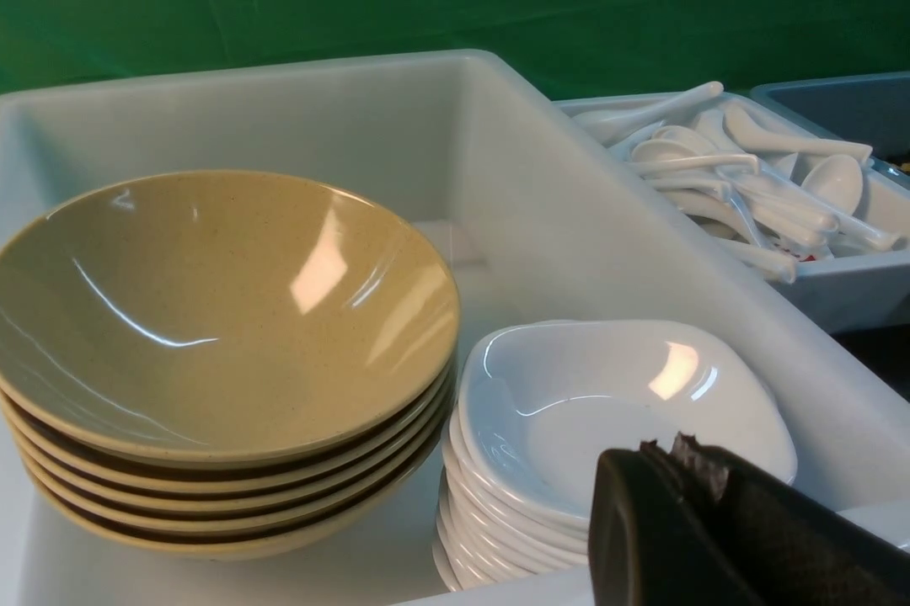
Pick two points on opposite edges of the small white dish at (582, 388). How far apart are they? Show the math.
Physical size ≈ 13.2 cm
Edges: (465, 442), (760, 382)
Size in pixels = √((760 - 465)² + (442 - 382)²) = 301 px
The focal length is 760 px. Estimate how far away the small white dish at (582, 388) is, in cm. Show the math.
Distance from the camera = focal length × physical size / size in pixels = 760 × 13.2 / 301 = 33.3 cm
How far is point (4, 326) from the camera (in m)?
0.33
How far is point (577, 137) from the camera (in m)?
0.51
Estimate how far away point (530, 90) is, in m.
0.57
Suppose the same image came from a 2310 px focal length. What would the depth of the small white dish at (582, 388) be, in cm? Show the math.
Distance from the camera = focal length × physical size / size in pixels = 2310 × 13.2 / 301 = 101.3 cm
